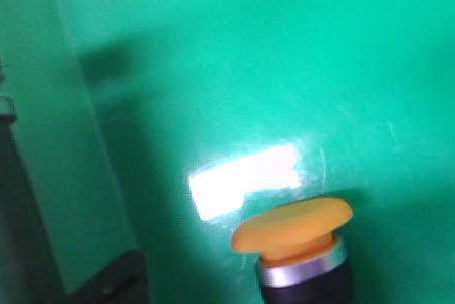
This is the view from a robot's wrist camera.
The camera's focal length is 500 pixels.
- Side offset from my fingertips to the green tray located at (214, 69), in mm?
= 36 left
- Along the line the hand is pointing, how far ahead of the fingertips does the green tray located at (214, 69) lie, in mm? Leave out the unit.
= 84
